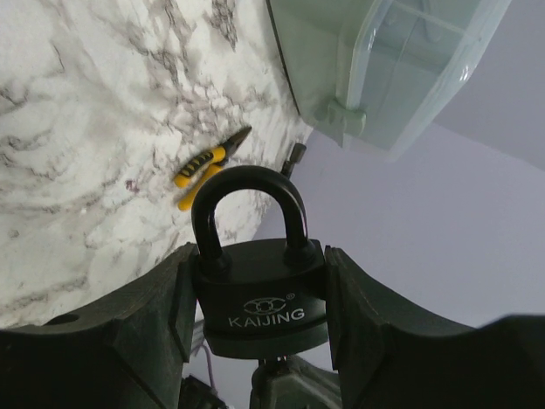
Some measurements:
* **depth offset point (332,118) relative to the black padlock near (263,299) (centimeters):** 40.1
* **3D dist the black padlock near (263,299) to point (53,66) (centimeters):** 16.8
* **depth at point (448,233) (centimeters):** 83.7
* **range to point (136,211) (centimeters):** 32.7
